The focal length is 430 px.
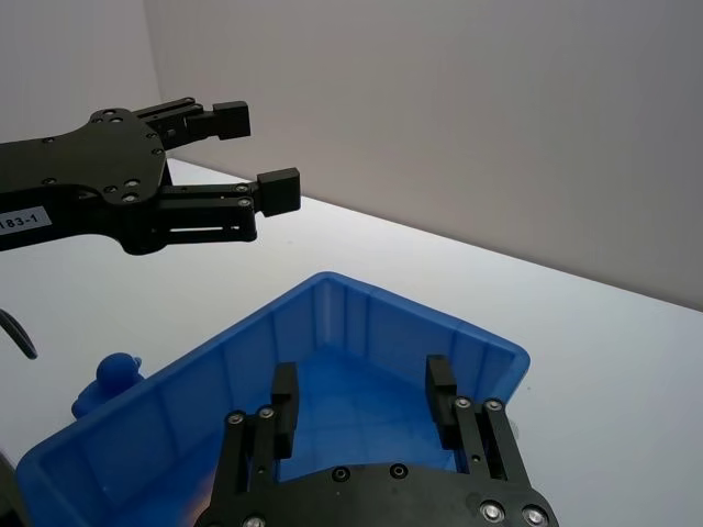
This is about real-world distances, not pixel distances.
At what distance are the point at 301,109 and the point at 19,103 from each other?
1.338ft

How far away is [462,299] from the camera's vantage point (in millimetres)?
458

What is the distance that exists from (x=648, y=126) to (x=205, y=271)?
1.588ft

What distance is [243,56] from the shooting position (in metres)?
0.65

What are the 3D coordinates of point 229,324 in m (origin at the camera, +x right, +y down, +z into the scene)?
(-0.119, 0.060, 0.426)

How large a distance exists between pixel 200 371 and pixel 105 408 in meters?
0.06

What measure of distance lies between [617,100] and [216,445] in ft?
1.54

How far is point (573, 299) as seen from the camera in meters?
0.46

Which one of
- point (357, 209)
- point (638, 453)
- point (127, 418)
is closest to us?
point (127, 418)

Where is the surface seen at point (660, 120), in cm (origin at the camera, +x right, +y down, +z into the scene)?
(29.3, -13.6, 40.4)

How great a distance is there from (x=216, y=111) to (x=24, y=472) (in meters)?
0.20

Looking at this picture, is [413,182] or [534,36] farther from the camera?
[413,182]

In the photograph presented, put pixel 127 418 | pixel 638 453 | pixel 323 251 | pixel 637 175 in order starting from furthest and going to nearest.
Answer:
pixel 323 251, pixel 637 175, pixel 638 453, pixel 127 418

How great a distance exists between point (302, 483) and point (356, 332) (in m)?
0.26

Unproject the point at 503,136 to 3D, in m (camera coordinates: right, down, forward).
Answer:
(0.175, -0.145, 0.490)

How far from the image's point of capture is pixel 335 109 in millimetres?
602

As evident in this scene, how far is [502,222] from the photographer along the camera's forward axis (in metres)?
0.54

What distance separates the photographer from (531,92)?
455 mm

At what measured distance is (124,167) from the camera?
0.575 feet

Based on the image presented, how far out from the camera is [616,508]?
26.4 cm

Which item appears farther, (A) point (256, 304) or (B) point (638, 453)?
(A) point (256, 304)

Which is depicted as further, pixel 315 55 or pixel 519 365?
pixel 315 55

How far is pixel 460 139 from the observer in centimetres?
52.0
